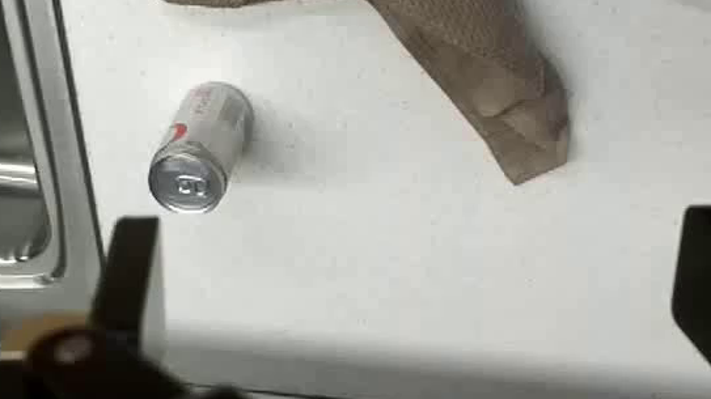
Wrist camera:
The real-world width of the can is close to 55 mm.
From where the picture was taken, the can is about 676 mm away.
